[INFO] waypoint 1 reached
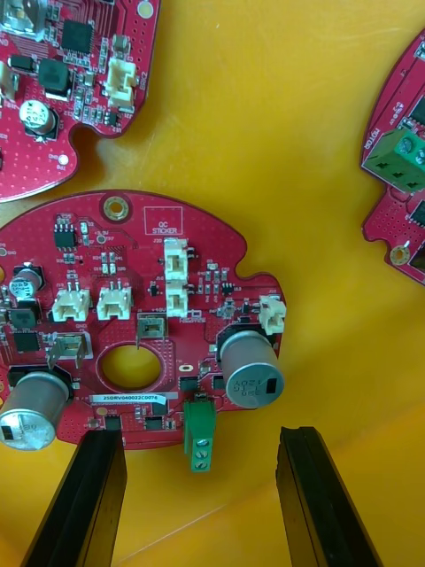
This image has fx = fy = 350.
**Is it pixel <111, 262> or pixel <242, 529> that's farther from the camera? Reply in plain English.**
Probably pixel <242, 529>.

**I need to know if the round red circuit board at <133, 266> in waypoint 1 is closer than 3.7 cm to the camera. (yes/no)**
no

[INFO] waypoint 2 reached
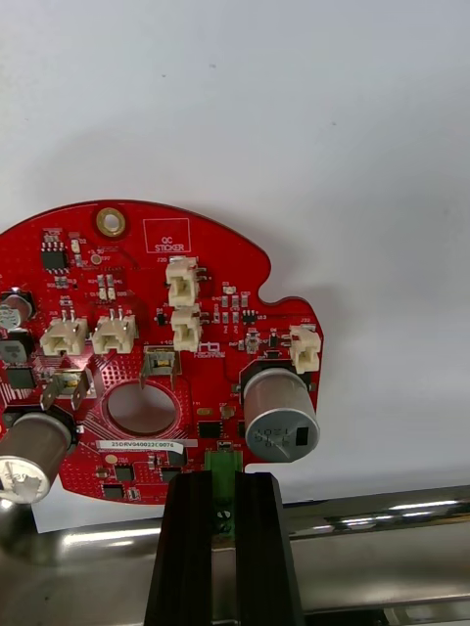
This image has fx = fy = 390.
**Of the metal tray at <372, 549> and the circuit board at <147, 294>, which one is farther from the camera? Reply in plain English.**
The metal tray is more distant.

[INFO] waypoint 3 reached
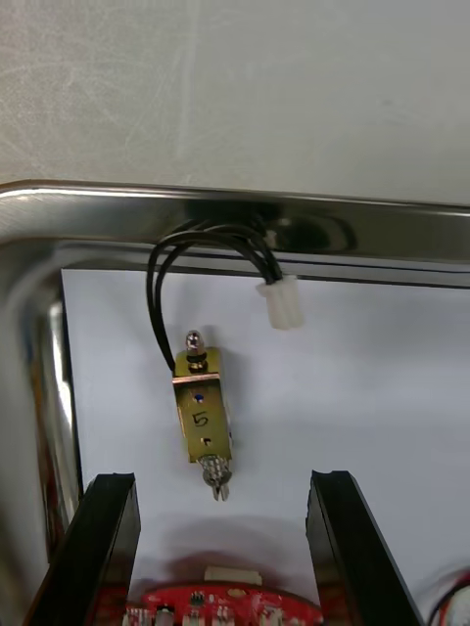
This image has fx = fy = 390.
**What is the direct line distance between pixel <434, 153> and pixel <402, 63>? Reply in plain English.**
~2.4 cm

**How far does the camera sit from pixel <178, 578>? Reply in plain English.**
I'd say 15.1 cm.

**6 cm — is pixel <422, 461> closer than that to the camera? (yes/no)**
no

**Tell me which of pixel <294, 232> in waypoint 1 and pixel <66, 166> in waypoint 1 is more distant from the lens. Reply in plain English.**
Pixel <294, 232> in waypoint 1, I'd say.

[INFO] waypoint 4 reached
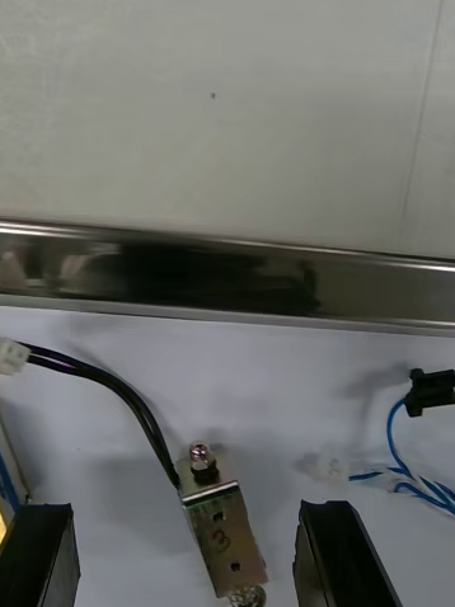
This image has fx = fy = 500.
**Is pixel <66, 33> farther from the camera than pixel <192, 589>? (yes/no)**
no

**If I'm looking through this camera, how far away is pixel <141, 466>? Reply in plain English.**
12.4 cm.

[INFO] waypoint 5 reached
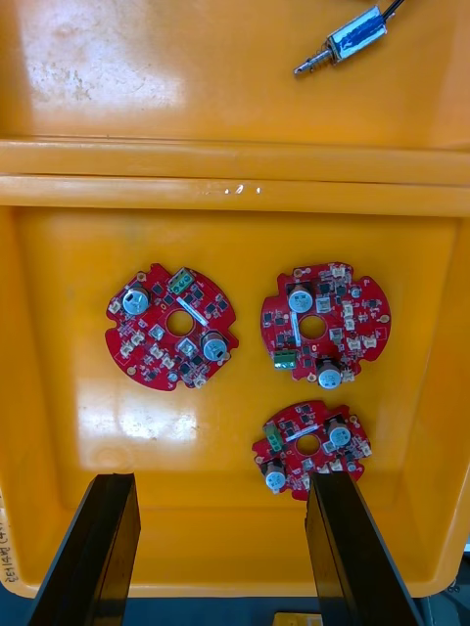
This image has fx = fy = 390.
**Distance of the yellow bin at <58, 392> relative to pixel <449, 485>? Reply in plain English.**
Just about 29.9 cm.

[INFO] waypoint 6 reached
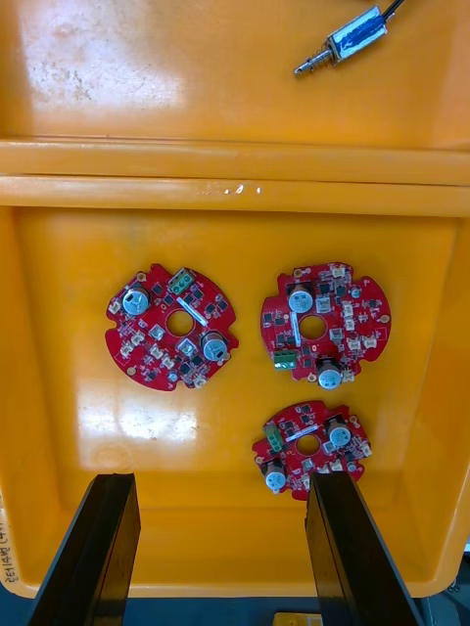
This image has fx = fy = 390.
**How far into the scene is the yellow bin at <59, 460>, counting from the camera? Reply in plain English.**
32.6 cm or so.

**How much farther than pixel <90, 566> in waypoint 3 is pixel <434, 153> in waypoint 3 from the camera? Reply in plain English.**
Pixel <434, 153> in waypoint 3 is farther by 2.9 cm.

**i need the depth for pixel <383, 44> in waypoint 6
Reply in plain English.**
22.4 cm.

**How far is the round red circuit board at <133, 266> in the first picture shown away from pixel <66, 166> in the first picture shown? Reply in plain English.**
Somewhere around 2.9 cm.

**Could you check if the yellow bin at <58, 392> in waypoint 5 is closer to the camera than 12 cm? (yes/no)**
no

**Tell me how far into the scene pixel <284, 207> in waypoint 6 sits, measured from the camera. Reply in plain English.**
About 19.3 cm from the camera.

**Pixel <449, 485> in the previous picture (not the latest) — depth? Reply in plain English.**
Roughly 27.1 cm.

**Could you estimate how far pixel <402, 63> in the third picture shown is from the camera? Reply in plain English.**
I'd estimate 9.6 cm.

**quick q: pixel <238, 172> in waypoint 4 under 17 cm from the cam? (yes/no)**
yes

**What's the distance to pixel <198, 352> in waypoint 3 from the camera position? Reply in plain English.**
I'd say 11.1 cm.

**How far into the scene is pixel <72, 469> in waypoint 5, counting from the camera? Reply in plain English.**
Somewhere near 33.0 cm.

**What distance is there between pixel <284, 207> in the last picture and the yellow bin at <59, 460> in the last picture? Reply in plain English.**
Just about 28.4 cm.

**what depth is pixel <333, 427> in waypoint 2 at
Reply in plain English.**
Roughly 12.6 cm.

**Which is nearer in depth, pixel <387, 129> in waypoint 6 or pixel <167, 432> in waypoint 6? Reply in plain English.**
Going with pixel <387, 129> in waypoint 6.

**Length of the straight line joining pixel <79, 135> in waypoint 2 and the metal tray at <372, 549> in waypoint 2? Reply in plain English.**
It's about 15.2 cm.

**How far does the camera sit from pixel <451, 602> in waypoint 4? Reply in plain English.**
15.4 cm or so.

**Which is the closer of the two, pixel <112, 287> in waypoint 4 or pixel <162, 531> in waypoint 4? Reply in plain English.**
It's pixel <112, 287> in waypoint 4.

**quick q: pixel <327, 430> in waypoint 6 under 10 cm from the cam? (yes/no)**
no

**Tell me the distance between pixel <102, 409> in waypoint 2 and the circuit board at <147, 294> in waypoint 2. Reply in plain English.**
Just about 4.1 cm.

